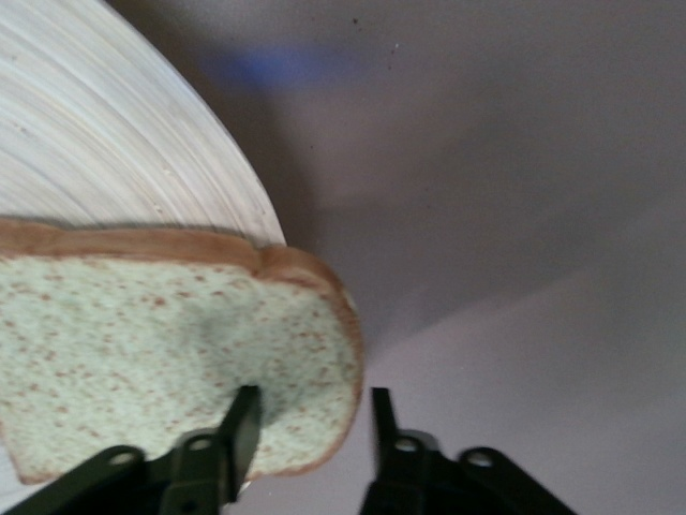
**Question:** Tell me the distance between the camera and pixel <281, 167>. A rough figure will do.
**Answer:** The z-distance from the camera to pixel <281, 167> is 16 cm.

**Question:** Compute the depth of the bread at <161, 344> in camera coordinates. A rough figure will do.
**Answer:** The estimated depth of the bread at <161, 344> from the camera is 14 cm.

**Question:** Along the optical axis, what's the offset from pixel <566, 21> to pixel <36, 479>? A rough figure will do.
**Answer:** From the camera, pixel <36, 479> is more distant than pixel <566, 21> by 3 cm.

**Question:** How much distance separates the camera from pixel <593, 406>? A rough figure will do.
**Answer:** The z-distance from the camera to pixel <593, 406> is 25 cm.

**Question:** Quick sanity check: pixel <475, 38> more than 30 cm out from the camera? Yes or no?
**Answer:** No

**Question:** Any idea how far pixel <372, 388> is from the bread at <161, 344>? A rough figure will do.
**Answer:** The vector from pixel <372, 388> to the bread at <161, 344> has a length of 8 cm.

